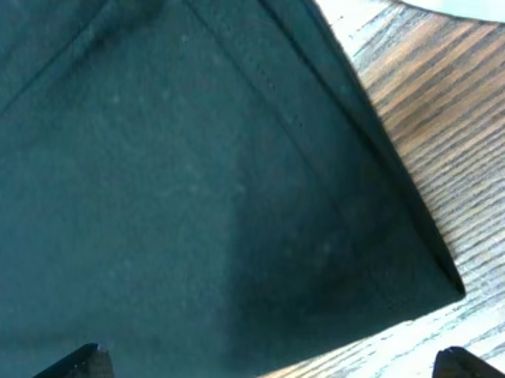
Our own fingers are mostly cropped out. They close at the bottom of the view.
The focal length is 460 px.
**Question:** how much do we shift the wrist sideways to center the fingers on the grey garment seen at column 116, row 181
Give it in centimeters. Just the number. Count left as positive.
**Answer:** +5.6

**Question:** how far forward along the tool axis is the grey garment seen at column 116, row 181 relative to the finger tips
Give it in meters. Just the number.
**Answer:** 0.081

